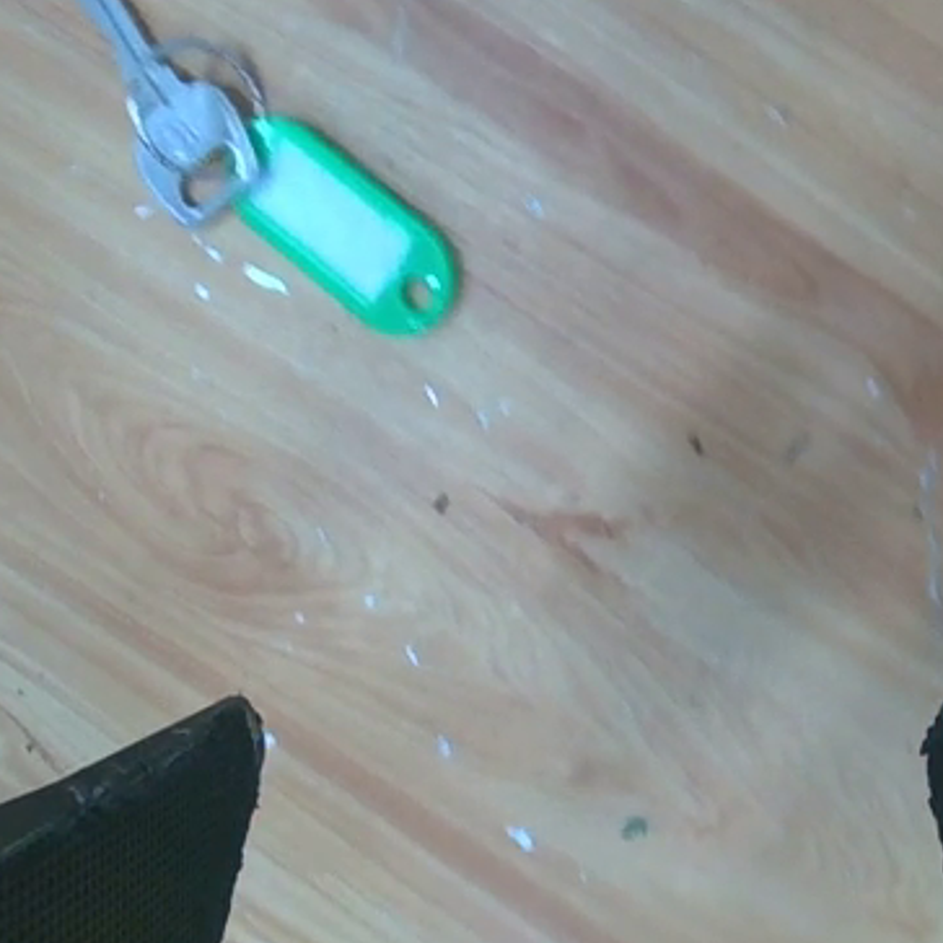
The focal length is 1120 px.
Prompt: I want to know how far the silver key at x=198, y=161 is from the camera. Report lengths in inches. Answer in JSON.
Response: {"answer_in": 8.0}

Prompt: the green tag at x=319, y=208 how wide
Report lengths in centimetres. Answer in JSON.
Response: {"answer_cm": 2.1}

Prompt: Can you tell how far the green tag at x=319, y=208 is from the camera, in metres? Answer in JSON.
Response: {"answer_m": 0.202}

